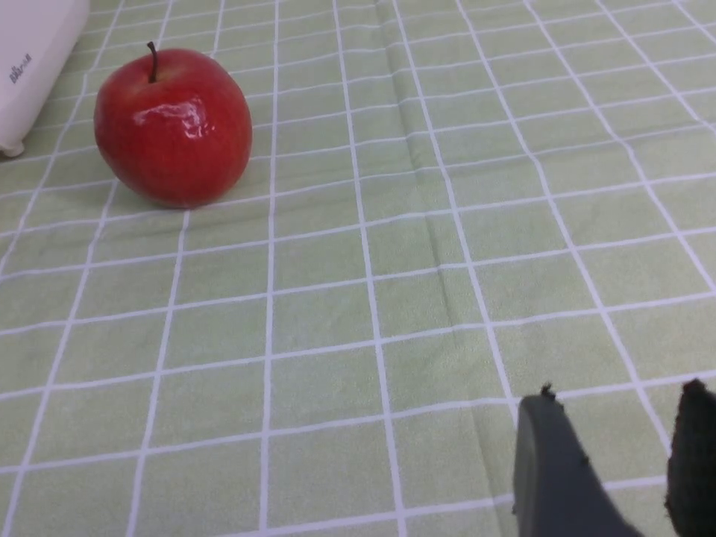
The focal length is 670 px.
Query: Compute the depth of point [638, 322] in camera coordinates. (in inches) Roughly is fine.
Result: 11 inches
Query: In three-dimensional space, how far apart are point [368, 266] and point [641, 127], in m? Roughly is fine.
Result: 0.17 metres
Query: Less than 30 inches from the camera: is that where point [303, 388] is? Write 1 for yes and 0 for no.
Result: 1
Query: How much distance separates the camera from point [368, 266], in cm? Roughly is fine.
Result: 32 centimetres
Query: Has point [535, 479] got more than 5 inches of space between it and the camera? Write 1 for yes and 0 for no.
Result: 0
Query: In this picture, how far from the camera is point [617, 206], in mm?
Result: 327 millimetres
